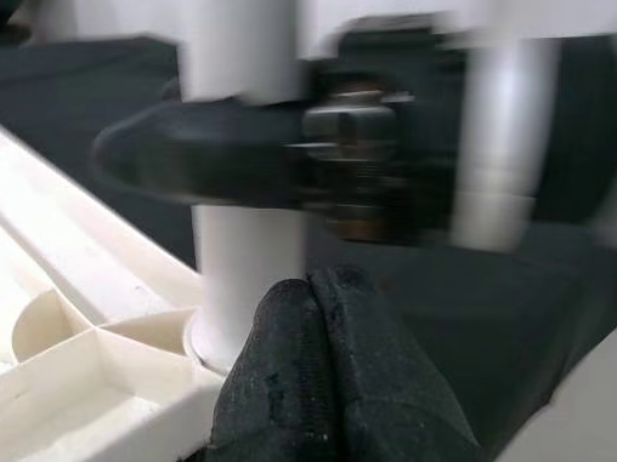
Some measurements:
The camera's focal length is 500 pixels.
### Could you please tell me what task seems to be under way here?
The gripper seems to be working close to a white plastic structure with upright posts, but the exact task isn't clear.

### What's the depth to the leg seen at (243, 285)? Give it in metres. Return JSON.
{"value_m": 0.154}

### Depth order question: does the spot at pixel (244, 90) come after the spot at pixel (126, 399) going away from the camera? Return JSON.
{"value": false}

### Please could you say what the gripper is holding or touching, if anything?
The dark fingertips appear to be closed together with nothing visibly held between them.

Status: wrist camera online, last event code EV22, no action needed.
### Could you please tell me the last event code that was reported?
The code is EV22.

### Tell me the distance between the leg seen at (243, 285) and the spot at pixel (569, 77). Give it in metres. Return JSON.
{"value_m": 0.102}

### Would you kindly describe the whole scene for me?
A white upright post stands by a cream-white plastic piece with raised walls and open compartments. A blurry black object with a shiny metallic part crosses in front of the post, and another white cylindrical shape is at the right. Two dark fingertips reach up from the bottom, and much of the background is dark.

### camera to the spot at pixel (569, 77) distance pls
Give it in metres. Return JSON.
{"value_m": 0.110}

